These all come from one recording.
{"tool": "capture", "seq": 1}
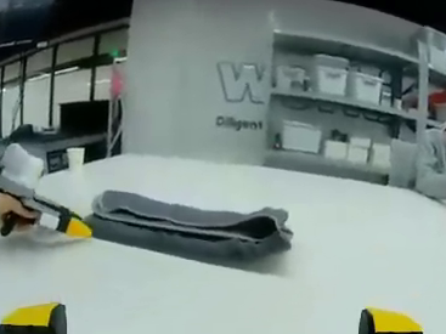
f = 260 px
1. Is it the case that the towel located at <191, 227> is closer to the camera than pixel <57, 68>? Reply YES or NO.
YES
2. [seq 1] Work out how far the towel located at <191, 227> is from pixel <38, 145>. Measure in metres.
2.17 metres
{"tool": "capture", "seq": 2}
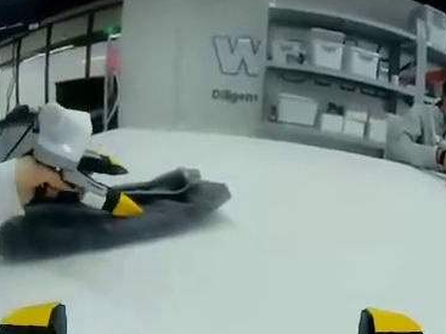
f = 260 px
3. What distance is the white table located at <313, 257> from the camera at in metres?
0.34 metres
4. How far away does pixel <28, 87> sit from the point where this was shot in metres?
3.62 metres
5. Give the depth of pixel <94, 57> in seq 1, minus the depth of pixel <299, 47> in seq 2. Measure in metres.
1.29 metres
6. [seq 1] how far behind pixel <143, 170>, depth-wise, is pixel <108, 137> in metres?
1.78 metres
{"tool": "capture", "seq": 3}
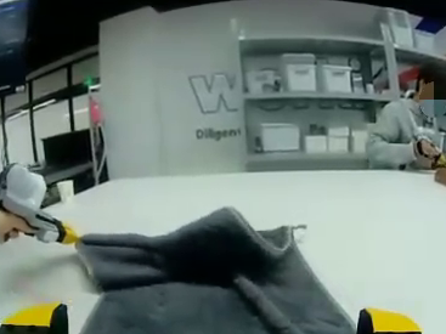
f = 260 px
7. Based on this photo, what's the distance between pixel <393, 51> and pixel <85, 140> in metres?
3.64 metres
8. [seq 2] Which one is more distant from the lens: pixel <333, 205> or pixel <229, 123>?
pixel <229, 123>
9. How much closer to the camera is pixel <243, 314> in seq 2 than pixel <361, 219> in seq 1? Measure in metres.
0.38 metres
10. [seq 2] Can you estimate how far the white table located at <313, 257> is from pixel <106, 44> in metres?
3.95 metres
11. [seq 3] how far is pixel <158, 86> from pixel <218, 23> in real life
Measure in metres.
1.04 metres
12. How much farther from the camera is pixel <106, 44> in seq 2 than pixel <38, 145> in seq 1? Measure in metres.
1.37 metres
